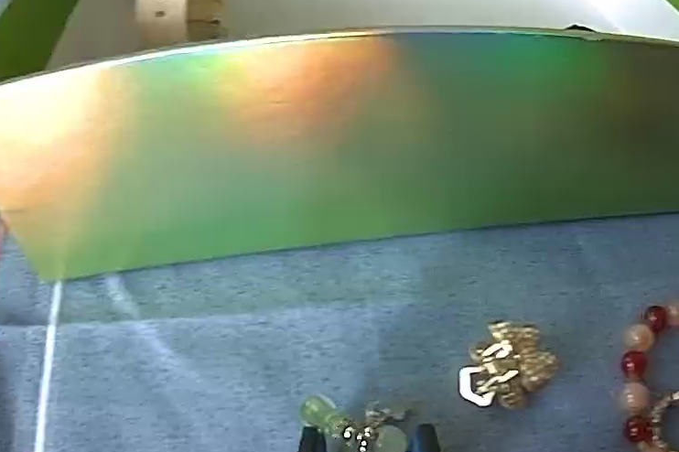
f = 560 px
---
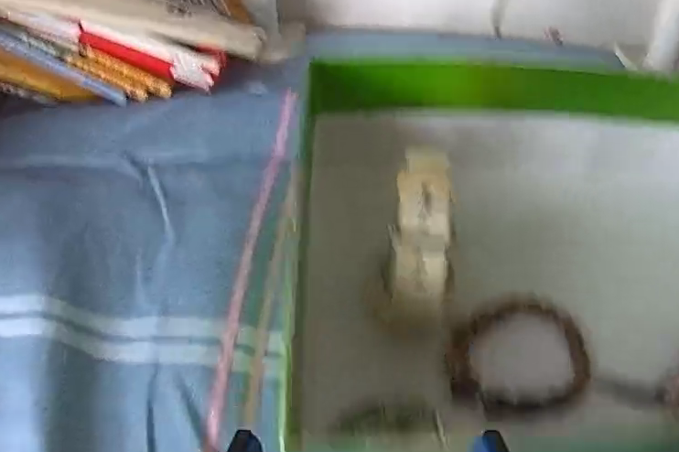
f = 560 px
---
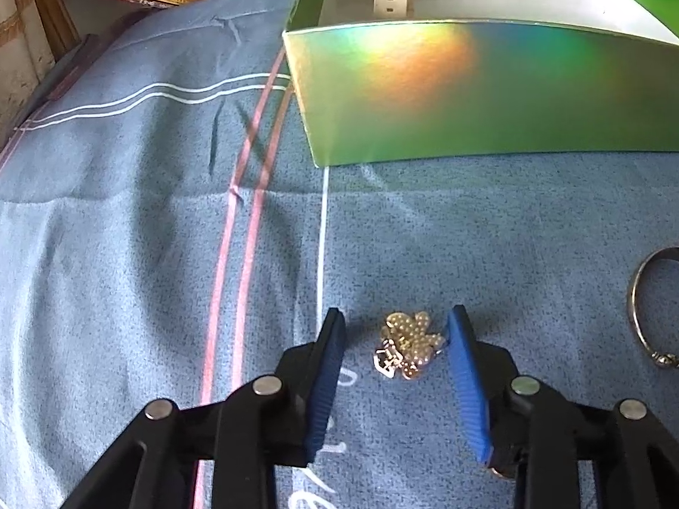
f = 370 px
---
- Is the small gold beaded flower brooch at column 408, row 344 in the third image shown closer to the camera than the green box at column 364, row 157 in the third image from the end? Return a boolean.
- True
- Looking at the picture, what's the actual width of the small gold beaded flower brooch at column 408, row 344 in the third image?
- 0.8 inches.
